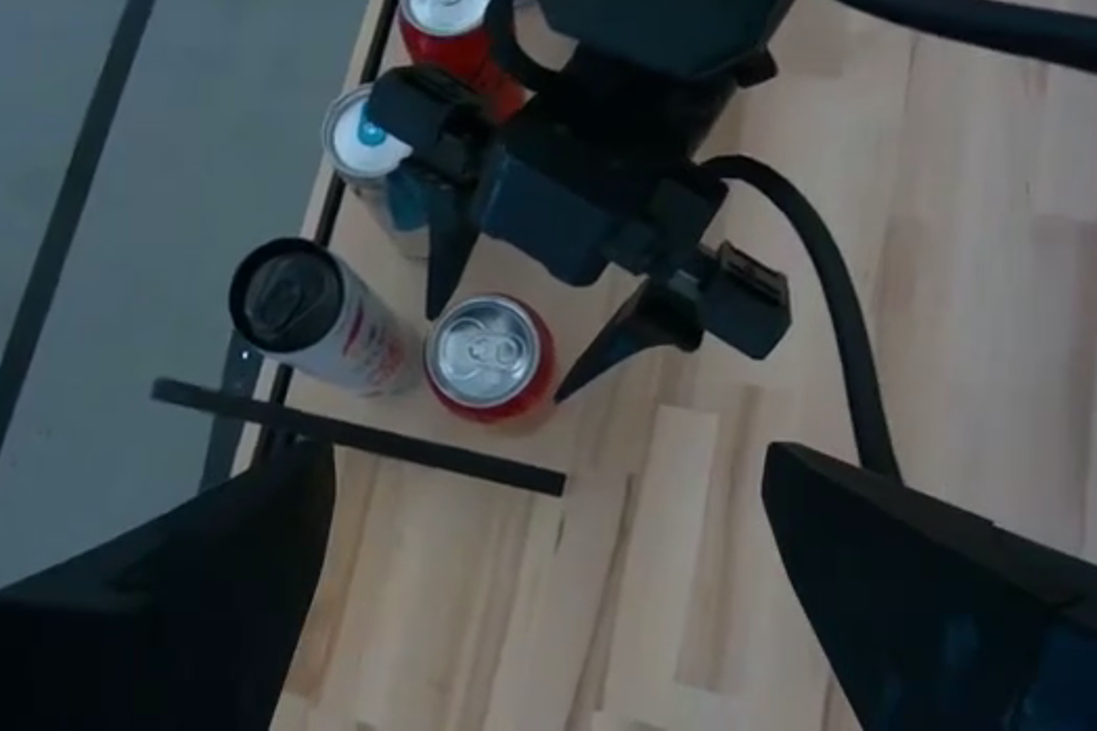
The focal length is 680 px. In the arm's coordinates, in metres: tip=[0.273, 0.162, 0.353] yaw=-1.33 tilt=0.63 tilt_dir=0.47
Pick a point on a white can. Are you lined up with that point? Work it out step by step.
White can: pixel (308, 313)
Where the gripper would land if lowered vertically: (611, 526)
Offset right in the picture ≈ -0.126 m
Offset up in the picture ≈ 0.088 m
Picture right, in the arm's axes = (cos(yaw), sin(yaw)) = (cos(-1.33), sin(-1.33)) = (0.238, -0.971)
Picture up, in the arm's axes = (-sin(yaw), cos(yaw)) = (0.971, 0.238)
Move = offset right · picture right + offset up · picture up = -0.126 · (0.238, -0.971) + 0.088 · (0.971, 0.238) = (0.055, 0.143) m
Target = tip + move = (0.273, 0.162) + (0.055, 0.143) = (0.328, 0.305) m
Length of the move = √(0.055² + 0.143²) = 0.153 m
Lined up (within 0.02 m)? 0.153 ≥ 0.02, so no
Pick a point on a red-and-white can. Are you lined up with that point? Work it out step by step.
Red-and-white can: pixel (490, 357)
Where the gripper would land if lowered vertically: (611, 526)
Offset right in the picture ≈ -0.051 m
Offset up in the picture ≈ 0.074 m
Picture right, in the arm's axes = (cos(yaw), sin(yaw)) = (cos(-1.33), sin(-1.33)) = (0.238, -0.971)
Picture up, in the arm's axes = (-sin(yaw), cos(yaw)) = (0.971, 0.238)
Move = offset right · picture right + offset up · picture up = -0.051 · (0.238, -0.971) + 0.074 · (0.971, 0.238) = (0.060, 0.067) m
Target = tip + move = (0.273, 0.162) + (0.060, 0.067) = (0.333, 0.229) m
Length of the move = √(0.060² + 0.067²) = 0.090 m
Lined up (within 0.02 m)? 0.090 ≥ 0.02, so no
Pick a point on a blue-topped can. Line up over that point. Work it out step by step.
Blue-topped can: pixel (365, 151)
Where the gripper would land if lowered vertically: (611, 526)
Offset right in the picture ≈ -0.111 m
Offset up in the picture ≈ 0.177 m
Picture right, in the arm's axes = (cos(yaw), sin(yaw)) = (cos(-1.33), sin(-1.33)) = (0.238, -0.971)
Picture up, in the arm's axes = (-sin(yaw), cos(yaw)) = (0.971, 0.238)
Move = offset right · picture right + offset up · picture up = -0.111 · (0.238, -0.971) + 0.177 · (0.971, 0.238) = (0.145, 0.150) m
Target = tip + move = (0.273, 0.162) + (0.145, 0.150) = (0.418, 0.312) m
Length of the move = √(0.145² + 0.150²) = 0.209 m
Lined up already (within 0.02 m)? 0.209 ≥ 0.02, so no
